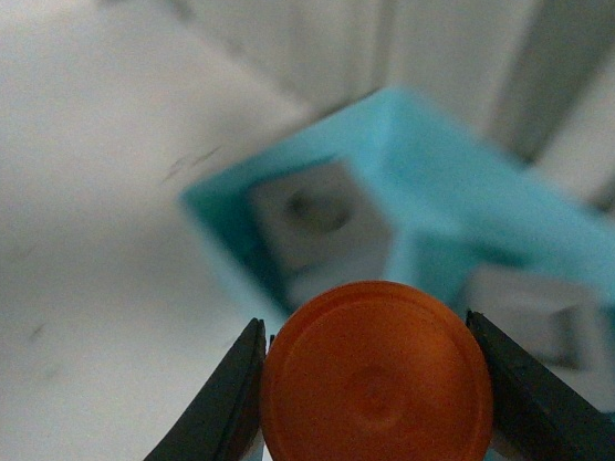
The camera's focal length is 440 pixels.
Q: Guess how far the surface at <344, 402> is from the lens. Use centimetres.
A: It's 8.2 cm away.
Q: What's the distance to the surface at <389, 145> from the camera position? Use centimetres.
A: I'd estimate 41.2 cm.
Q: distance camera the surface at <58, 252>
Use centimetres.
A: Roughly 37.1 cm.
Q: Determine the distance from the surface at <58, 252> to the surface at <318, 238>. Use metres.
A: My estimate is 0.231 m.
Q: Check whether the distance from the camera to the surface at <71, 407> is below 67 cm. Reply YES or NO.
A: YES
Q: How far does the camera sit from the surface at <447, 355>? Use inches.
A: The surface at <447, 355> sits about 3.3 in away.
